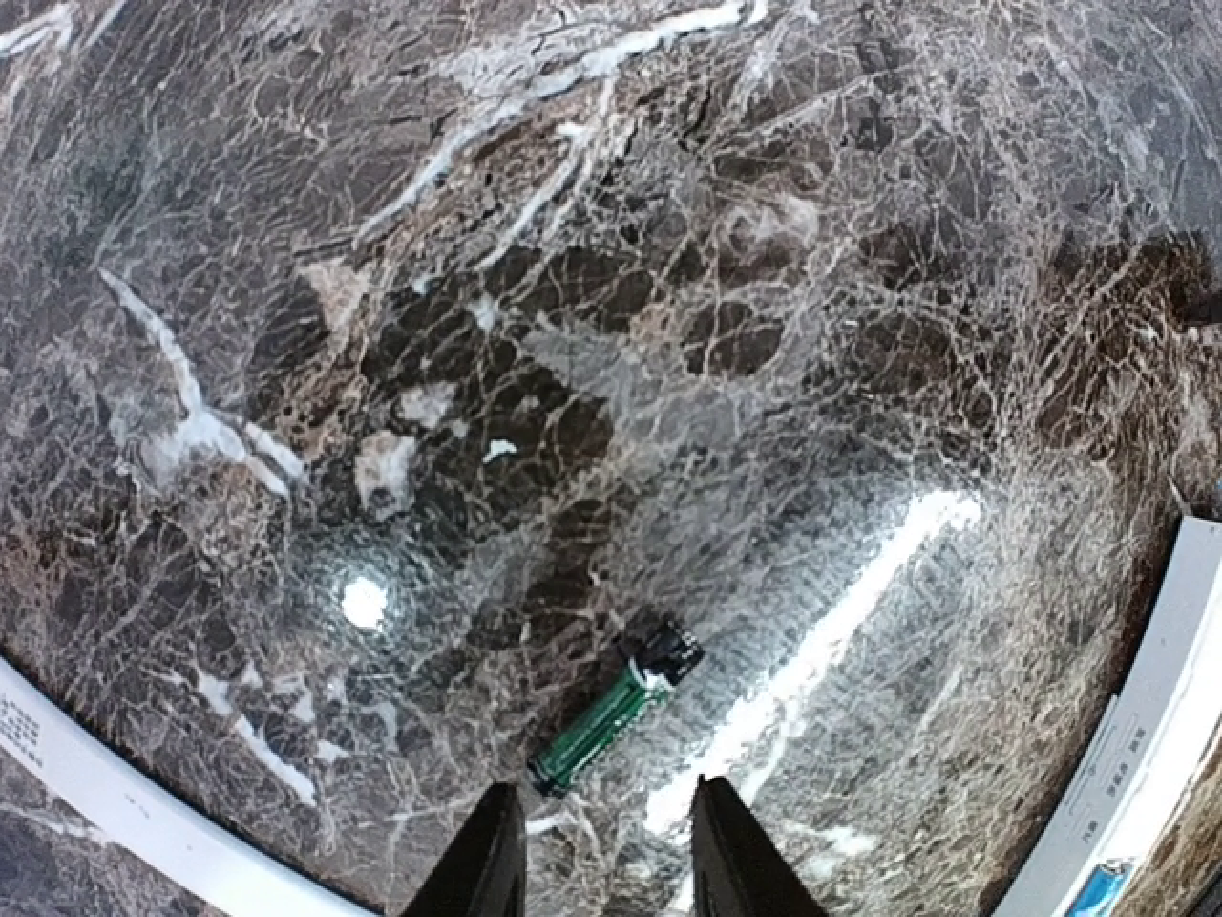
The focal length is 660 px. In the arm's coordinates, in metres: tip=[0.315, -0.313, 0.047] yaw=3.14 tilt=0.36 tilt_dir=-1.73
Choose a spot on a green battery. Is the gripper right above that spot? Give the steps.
Green battery: pixel (673, 650)
Where the gripper would land: (601, 736)
Error right in the image ≈ 0.013 m
Error up in the image ≈ 0.017 m
Image right, in the arm's axes = (cos(yaw), sin(yaw)) = (cos(3.14), sin(3.14)) = (-1.000, 0.002)
Image up, in the arm's axes = (-sin(yaw), cos(yaw)) = (-0.002, -1.000)
Move = error right × image right + error up × image up = 0.013 × (-1.000, 0.002) + 0.017 × (-0.002, -1.000) = (-0.013, -0.017) m
Target = tip + move = (0.315, -0.313) + (-0.013, -0.017) = (0.302, -0.330) m
Length of the move = √((-0.013)² + (-0.017)²) = 0.021 m
Lined up (within 0.02 m)? 0.021 ≥ 0.02, so no
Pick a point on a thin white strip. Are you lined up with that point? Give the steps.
Thin white strip: pixel (197, 854)
Where the gripper would land: (601, 736)
Error right in the image ≈ -0.102 m
Error up in the image ≈ -0.043 m
Image right, in the arm's axes = (cos(yaw), sin(yaw)) = (cos(3.14), sin(3.14)) = (-1.000, 0.002)
Image up, in the arm's axes = (-sin(yaw), cos(yaw)) = (-0.002, -1.000)
Move = error right × image right + error up × image up = -0.102 × (-1.000, 0.002) + (-0.043) × (-0.002, -1.000) = (0.102, 0.043) m
Target = tip + move = (0.315, -0.313) + (0.102, 0.043) = (0.417, -0.270) m
Length of the move = √(0.102² + 0.043²) = 0.111 m
Lined up (within 0.02 m)? 0.111 ≥ 0.02, so no
